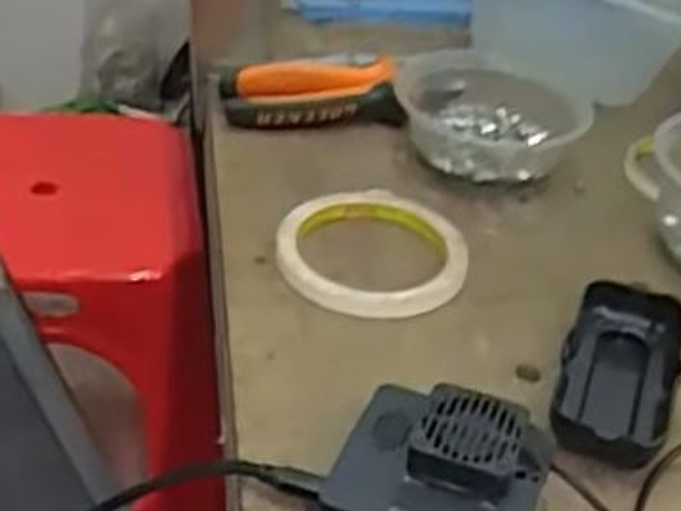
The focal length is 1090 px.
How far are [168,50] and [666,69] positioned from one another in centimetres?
116.8

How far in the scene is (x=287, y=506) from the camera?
17.04 inches

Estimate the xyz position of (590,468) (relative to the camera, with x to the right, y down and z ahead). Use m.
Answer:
(0.107, 0.091, 0.458)

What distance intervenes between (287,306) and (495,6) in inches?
11.50

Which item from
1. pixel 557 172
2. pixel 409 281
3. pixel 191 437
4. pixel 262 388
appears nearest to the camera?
pixel 262 388

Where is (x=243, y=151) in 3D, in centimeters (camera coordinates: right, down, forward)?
(-5.5, -5.9, 63.7)

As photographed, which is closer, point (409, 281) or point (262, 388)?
point (262, 388)

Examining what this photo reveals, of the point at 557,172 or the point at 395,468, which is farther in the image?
the point at 557,172

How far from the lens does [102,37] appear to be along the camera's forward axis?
1548 mm

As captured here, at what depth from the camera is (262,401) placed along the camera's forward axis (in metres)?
0.479

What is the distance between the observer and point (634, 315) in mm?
521

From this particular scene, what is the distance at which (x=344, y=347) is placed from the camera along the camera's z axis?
509mm

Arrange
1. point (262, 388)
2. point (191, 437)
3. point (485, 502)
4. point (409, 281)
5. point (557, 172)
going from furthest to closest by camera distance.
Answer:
1. point (191, 437)
2. point (557, 172)
3. point (409, 281)
4. point (262, 388)
5. point (485, 502)

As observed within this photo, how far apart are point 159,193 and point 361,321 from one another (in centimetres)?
55.4

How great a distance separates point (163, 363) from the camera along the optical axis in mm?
978

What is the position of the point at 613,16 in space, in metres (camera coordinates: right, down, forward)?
(0.182, -0.160, 0.722)

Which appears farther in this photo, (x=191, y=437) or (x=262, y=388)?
(x=191, y=437)

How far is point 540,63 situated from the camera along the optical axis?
74.1cm

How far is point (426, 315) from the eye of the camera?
53.5 centimetres

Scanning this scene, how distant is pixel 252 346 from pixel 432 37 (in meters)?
0.339

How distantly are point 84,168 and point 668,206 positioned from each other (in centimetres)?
60.3

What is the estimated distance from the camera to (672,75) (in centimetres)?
71.4
